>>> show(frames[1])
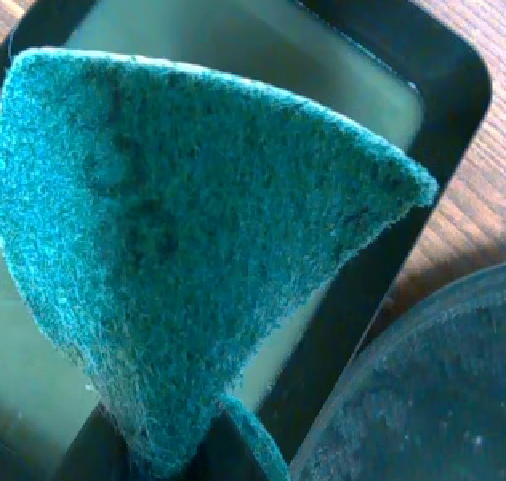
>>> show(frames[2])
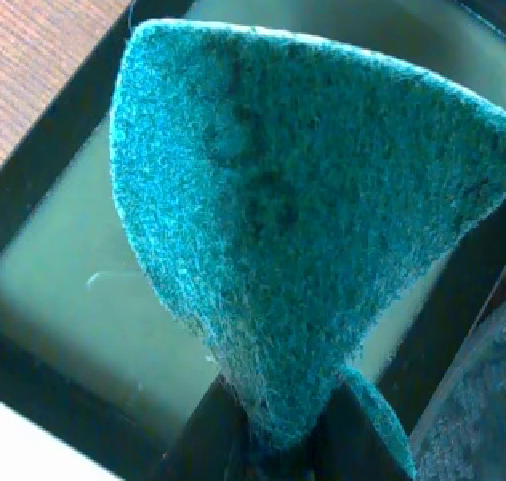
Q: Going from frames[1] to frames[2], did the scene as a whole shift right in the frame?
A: Yes.
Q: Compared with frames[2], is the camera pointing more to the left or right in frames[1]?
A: Right.
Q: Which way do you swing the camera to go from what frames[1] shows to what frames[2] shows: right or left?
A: Left.
